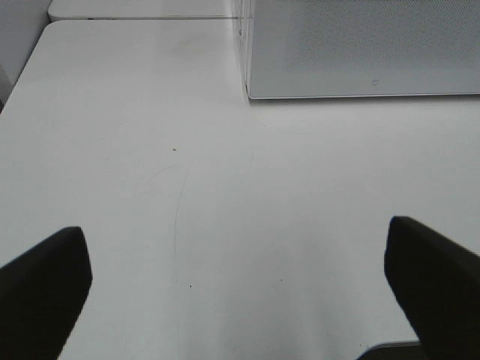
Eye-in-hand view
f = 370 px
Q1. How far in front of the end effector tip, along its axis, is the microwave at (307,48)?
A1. ~40.0 cm

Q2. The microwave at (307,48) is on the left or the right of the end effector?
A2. Right

